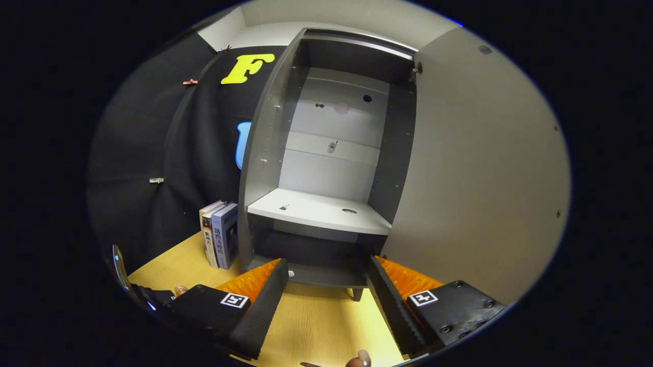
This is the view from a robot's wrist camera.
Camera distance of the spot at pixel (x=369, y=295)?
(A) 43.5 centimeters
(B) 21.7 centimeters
A
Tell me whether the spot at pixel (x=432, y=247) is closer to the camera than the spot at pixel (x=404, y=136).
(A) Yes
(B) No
A
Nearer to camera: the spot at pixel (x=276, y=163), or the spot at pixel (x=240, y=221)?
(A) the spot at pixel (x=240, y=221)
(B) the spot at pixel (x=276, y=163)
A
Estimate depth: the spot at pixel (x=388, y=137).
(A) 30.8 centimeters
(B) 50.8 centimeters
B
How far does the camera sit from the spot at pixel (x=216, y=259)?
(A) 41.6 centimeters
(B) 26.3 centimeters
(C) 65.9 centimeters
A
